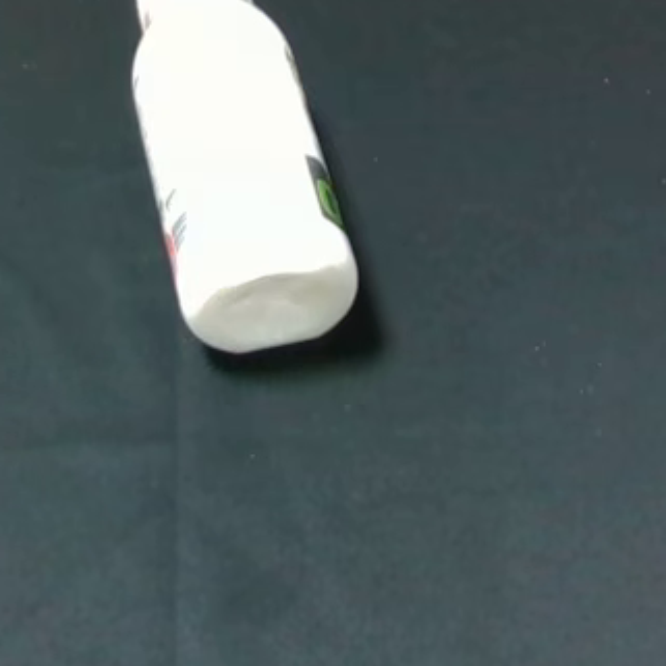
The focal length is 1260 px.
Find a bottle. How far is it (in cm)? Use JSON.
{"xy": [262, 262], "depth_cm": 38.6}
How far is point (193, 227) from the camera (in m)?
0.40
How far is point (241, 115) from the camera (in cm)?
41.5
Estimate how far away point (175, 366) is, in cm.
41.3
